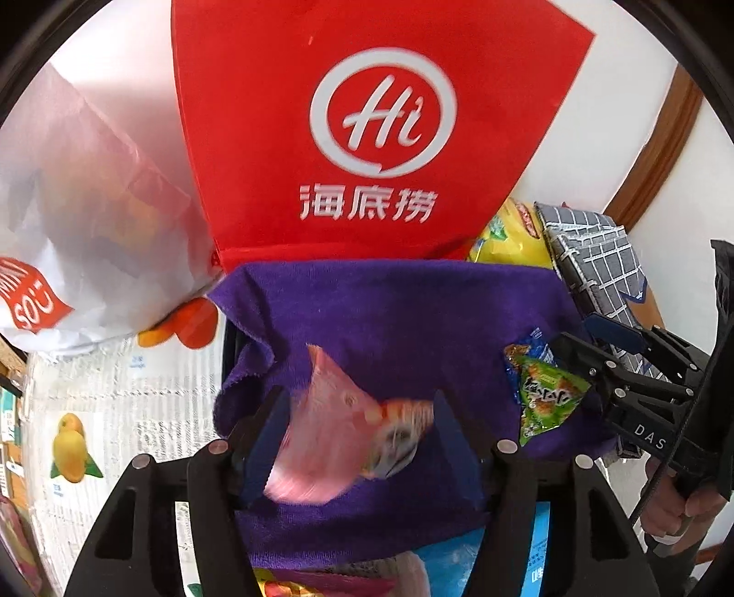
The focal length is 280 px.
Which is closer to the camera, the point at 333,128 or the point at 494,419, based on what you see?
the point at 333,128

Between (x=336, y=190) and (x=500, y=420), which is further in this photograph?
(x=500, y=420)

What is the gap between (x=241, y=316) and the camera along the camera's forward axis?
0.186m

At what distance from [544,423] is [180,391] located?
0.289m

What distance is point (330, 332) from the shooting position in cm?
22.3

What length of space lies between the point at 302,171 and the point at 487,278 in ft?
0.636

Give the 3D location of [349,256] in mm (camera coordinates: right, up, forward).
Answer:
(-10, 50, 224)

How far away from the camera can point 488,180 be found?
0.173 m

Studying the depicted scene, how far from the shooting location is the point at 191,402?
177 millimetres

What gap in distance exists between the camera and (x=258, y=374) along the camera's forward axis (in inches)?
6.95

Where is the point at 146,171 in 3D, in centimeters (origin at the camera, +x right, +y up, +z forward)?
(-15.6, 10.6, 13.7)

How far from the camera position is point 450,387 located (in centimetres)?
21.4

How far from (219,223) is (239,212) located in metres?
0.018

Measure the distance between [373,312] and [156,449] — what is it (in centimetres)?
21.0

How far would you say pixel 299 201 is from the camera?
17.1 centimetres

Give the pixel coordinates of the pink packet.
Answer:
(330, 426)

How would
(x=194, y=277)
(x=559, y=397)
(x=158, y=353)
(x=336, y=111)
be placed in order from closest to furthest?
(x=336, y=111)
(x=559, y=397)
(x=158, y=353)
(x=194, y=277)

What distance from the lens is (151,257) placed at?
0.157 metres
